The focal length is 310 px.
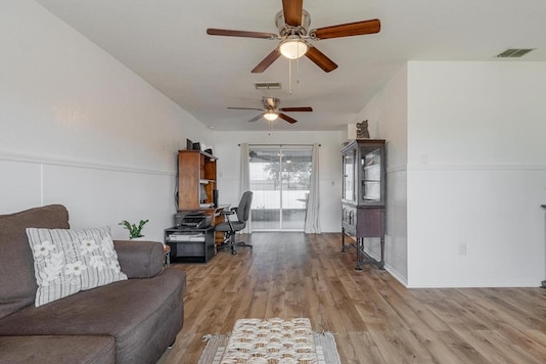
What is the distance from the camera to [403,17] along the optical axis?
2.44 m

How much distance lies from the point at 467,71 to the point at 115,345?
395 centimetres

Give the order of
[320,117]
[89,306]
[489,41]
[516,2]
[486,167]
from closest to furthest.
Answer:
[89,306]
[516,2]
[489,41]
[486,167]
[320,117]

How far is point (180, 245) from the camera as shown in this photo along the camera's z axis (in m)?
4.64

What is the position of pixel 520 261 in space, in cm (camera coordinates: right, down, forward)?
(274, 87, 326)

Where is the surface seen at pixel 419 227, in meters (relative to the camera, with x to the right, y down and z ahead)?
(1.62, 0.50, 3.32)

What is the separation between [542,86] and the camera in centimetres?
327

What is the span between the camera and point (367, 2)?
7.38 feet

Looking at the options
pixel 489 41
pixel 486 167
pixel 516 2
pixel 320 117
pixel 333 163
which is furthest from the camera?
pixel 333 163

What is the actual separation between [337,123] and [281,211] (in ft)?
8.23

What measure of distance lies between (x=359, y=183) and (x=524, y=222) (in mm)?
1881

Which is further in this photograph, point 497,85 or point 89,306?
point 497,85

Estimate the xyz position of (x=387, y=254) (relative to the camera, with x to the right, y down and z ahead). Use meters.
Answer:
(1.54, 0.97, 4.07)

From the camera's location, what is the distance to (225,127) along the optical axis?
7030mm

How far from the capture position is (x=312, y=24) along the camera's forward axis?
2.57 m

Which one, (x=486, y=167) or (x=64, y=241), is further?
(x=486, y=167)

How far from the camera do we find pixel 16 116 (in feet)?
7.25

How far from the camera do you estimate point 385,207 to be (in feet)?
13.3

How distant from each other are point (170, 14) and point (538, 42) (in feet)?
10.9

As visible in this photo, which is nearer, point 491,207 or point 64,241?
point 64,241

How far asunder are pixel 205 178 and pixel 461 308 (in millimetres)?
4728

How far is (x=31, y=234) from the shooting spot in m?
1.74

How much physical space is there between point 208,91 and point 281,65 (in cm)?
141
